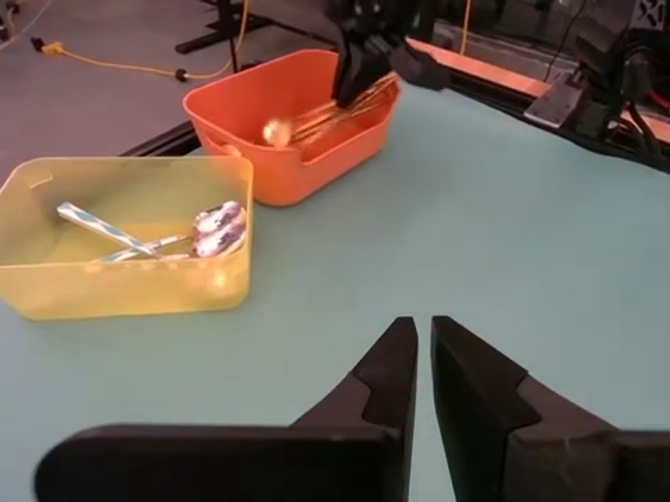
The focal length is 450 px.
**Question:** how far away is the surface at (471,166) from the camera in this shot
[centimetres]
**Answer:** Close to 52.0 cm.

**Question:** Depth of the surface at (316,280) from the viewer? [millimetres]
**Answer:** The surface at (316,280) sits about 395 mm away.

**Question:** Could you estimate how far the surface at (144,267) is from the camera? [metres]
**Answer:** It's 0.323 m away.

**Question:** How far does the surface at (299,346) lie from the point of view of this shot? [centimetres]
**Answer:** Around 34.8 cm.

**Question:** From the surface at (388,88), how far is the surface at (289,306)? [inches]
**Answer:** About 10.5 in.

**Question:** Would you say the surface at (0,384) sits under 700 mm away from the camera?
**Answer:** Yes

